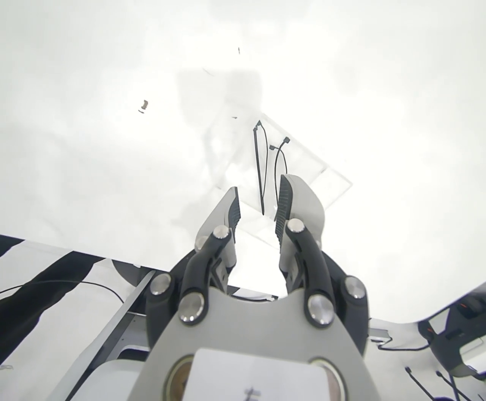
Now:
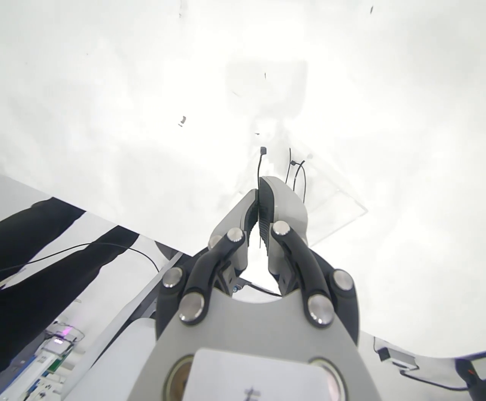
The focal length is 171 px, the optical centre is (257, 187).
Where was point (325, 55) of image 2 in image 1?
[296, 31]
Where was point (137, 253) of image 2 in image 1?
[92, 286]
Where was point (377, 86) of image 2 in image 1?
[345, 64]
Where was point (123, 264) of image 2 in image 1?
[73, 303]
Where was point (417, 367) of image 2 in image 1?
[390, 339]
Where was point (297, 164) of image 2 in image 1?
[275, 148]
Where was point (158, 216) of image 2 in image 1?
[118, 228]
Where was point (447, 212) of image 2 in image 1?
[410, 181]
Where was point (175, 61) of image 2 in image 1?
[127, 32]
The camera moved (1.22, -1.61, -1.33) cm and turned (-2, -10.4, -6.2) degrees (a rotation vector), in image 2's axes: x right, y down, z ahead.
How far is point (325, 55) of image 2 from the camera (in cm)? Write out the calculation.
In image 1: (296, 31)
Lens distortion: small
Without the rotation = (296, 31) rotated by (2, 10.4, 6.2) degrees = (352, 15)
Shift in y = 15 − 55 = -40 px
Pixels from centre = 15 − 187 = -172 px
Depth = (focal length × move down − pixels from centre × move ahead) / shift = (171 × (-1.61) − (-172) × (-1.33)) / (-40) = (-275.31 − 228.76) / (-40) = -504.07 / (-40) = 12.6 cm
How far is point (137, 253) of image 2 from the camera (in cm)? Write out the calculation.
In image 1: (92, 286)
Lens distortion: small
Without the rotation = (92, 286) rotated by (2, 10.4, 6.2) degrees = (138, 251)
Shift in y = 251 − 253 = -2 px, too small to triangulate
Estimated depth ≈ 151.9 cm
